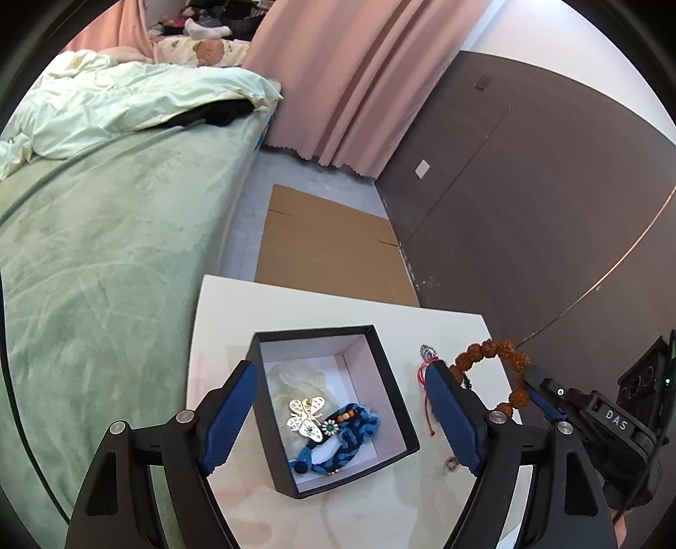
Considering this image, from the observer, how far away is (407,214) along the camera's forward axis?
1292mm

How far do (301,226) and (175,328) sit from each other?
3.080ft

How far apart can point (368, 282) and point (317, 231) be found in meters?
0.316

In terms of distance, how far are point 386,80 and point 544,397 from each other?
1.537m

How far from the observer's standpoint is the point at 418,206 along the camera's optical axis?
1212mm

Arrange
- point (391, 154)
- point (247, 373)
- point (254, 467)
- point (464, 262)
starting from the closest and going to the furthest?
point (247, 373), point (254, 467), point (464, 262), point (391, 154)

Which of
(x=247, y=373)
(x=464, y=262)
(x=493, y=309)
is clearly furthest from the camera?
(x=464, y=262)

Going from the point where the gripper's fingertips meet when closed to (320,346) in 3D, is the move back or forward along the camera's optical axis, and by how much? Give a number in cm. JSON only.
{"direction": "forward", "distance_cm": 9.2}

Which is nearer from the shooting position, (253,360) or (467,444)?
(467,444)

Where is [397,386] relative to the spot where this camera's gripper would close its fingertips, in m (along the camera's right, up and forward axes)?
(0.046, -0.040, 0.066)

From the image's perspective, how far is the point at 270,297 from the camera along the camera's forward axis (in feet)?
0.868

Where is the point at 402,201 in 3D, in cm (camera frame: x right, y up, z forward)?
(34.5, 51.4, 135.8)

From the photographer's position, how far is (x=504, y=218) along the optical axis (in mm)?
745

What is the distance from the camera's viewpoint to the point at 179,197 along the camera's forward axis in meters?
0.293

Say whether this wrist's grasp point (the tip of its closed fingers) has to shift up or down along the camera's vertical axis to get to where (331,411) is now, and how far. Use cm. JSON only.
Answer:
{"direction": "down", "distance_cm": 6.8}

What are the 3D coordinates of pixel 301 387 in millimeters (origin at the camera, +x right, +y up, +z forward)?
(-33, -82, 216)

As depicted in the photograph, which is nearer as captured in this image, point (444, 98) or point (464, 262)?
point (464, 262)

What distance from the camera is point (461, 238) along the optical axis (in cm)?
93.0

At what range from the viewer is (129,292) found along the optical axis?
190 mm

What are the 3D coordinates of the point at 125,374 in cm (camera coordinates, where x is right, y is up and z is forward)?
(-17.6, -6.7, 15.1)

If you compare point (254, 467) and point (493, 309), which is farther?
point (493, 309)

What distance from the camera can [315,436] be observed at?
18.8cm

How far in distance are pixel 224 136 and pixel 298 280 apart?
0.547m

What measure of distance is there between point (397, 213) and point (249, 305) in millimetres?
1292

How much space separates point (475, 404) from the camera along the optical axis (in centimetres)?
7.8

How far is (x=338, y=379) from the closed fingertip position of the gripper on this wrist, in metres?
0.120

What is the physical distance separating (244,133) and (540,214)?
0.874 metres
